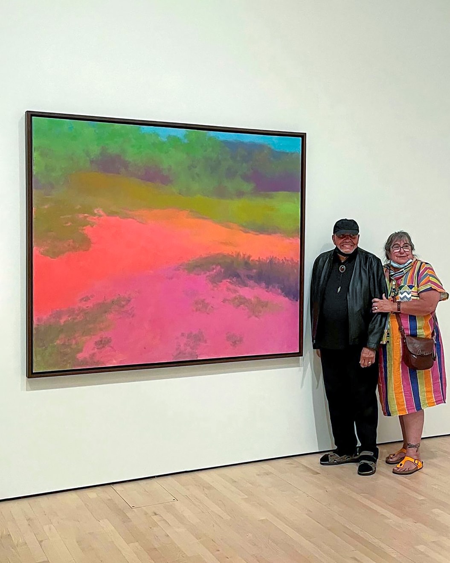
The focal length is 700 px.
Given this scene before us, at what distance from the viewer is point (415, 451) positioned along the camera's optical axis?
399 cm

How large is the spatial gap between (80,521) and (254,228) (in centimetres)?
179

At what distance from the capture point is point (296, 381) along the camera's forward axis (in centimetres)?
418

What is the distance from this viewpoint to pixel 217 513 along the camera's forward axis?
327 centimetres

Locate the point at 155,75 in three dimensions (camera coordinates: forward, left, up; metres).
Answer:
(3.68, 0.37, 1.08)

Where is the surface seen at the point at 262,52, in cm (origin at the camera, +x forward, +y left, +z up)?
(395, -21, 129)

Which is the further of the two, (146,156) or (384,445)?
(384,445)

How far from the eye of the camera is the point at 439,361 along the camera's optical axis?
4.08m

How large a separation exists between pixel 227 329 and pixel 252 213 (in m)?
0.67

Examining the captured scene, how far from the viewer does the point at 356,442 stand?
13.5ft

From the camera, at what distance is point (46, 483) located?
3531mm

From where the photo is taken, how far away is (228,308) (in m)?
3.91

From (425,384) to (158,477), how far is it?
160cm

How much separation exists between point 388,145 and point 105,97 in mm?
1808

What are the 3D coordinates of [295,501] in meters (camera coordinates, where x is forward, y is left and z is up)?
(3.43, -0.35, -1.08)

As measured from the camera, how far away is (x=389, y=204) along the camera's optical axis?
14.4 ft

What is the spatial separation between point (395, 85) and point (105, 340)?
7.80ft

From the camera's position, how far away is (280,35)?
3.98 m

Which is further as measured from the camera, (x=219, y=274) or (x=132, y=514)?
(x=219, y=274)

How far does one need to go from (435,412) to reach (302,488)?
4.73ft
